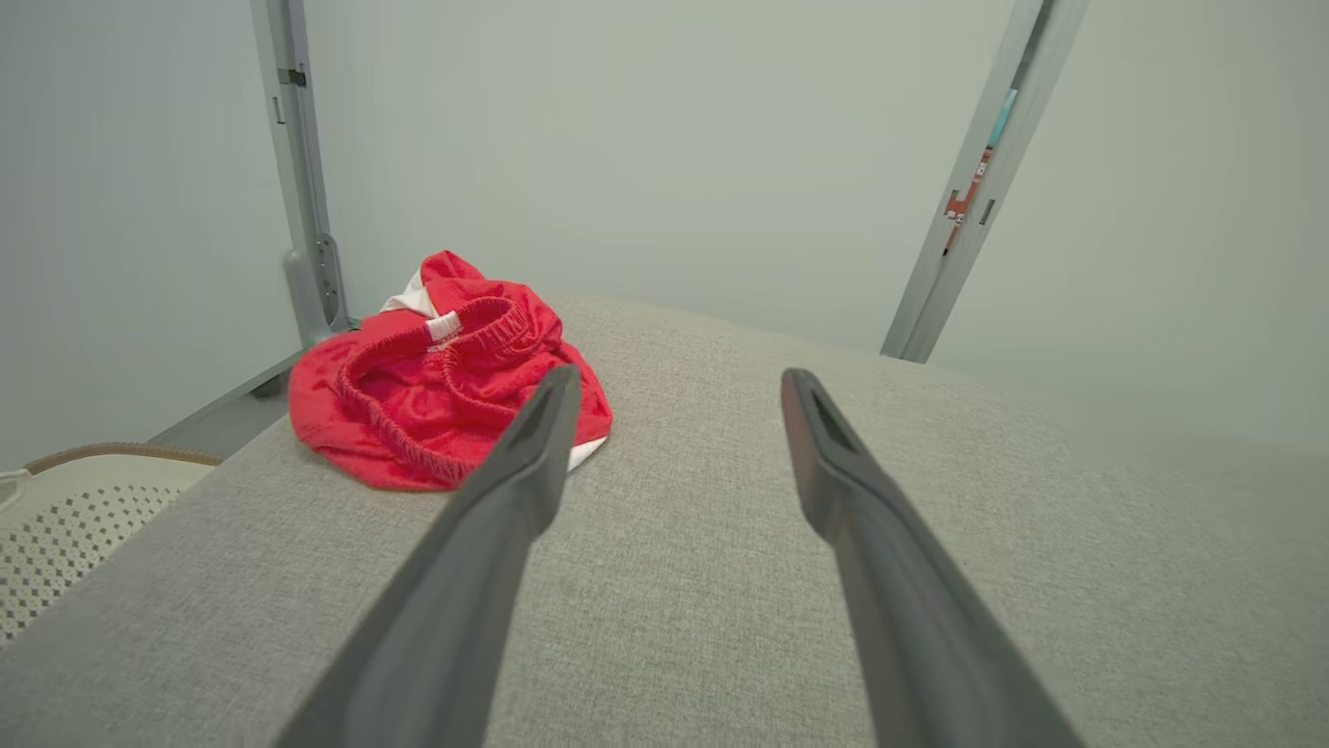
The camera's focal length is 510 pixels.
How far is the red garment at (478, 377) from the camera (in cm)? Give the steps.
Actual span ≈ 14.9 cm
Edge pixels: (354, 475), (557, 316)
Span in pixels = sqrt((557 - 354)^2 + (475 - 316)^2) = 258 px
Depth = focal length * actual span / span in pixels = 510 * 14.9 / 258 = 29.5 cm
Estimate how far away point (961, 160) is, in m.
0.668
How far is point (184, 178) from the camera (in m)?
0.586
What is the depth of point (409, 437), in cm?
25.8
